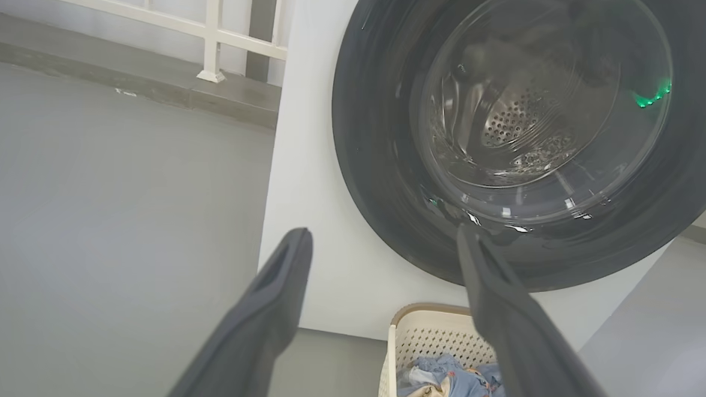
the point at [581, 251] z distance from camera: 47.4 cm
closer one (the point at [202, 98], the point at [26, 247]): the point at [26, 247]
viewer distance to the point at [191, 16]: 127.8 cm
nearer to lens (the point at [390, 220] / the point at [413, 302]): the point at [390, 220]
